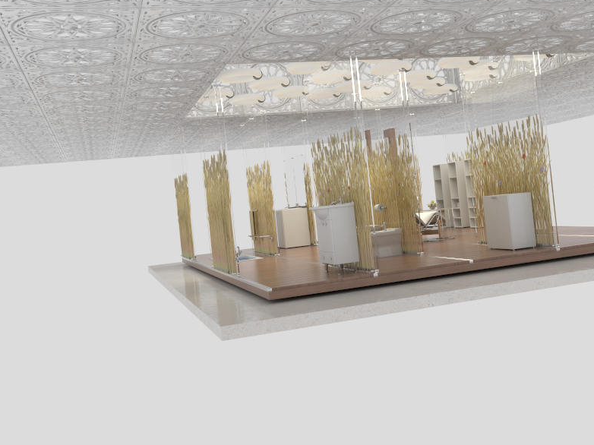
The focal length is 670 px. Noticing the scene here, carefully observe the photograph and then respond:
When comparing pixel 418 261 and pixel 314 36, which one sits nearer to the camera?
pixel 314 36

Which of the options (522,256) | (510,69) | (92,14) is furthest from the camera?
(510,69)

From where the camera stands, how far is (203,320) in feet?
23.9

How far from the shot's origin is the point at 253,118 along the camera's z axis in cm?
1247

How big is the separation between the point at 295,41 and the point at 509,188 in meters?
3.62

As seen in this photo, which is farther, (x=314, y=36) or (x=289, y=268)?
(x=289, y=268)

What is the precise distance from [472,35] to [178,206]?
8.02 meters

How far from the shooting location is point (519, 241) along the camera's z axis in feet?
28.4

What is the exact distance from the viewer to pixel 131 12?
6.20 meters

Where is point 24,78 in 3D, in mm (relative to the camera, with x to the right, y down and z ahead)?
(-3409, -1804, 8493)

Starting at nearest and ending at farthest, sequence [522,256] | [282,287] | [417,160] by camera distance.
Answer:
1. [282,287]
2. [522,256]
3. [417,160]

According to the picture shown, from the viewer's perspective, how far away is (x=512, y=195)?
28.3 feet

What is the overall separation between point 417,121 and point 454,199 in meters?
3.76

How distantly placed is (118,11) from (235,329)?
310cm

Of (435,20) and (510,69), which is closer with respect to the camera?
(435,20)

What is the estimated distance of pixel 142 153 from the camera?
19450 millimetres

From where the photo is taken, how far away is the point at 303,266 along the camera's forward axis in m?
9.57

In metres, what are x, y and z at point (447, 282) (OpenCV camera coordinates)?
(1.70, 0.67, 7.56)

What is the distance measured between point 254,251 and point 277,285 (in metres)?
6.11

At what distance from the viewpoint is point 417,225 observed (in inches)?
370

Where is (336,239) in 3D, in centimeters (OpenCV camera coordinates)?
(47, 20, 795)

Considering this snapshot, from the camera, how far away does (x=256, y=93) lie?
1306cm

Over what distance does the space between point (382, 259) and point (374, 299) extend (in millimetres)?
2544
